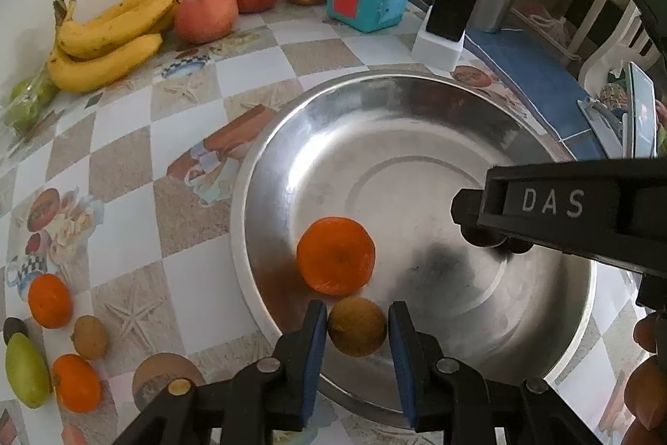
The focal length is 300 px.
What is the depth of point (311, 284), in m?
0.149
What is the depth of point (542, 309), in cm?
17.0
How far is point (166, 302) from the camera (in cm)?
15.0
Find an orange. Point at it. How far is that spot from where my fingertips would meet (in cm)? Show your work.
Where the fingertips would meet: pixel (353, 307), depth ~ 13.1 cm
Orange: pixel (336, 251), depth ~ 14.3 cm
Ahead = object depth - fingertip depth = 14.3 - 13.1 = 1.2 cm
Right of the fingertips ~ -0.8 cm
Down from the fingertips ~ -2.4 cm
Total distance = sqrt(ahead**2 + right**2 + down**2) = sqrt(1.2**2 + (-0.8)**2 + (-2.4)**2) = 2.8 cm
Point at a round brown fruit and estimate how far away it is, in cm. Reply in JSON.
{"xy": [358, 321], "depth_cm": 11.7}
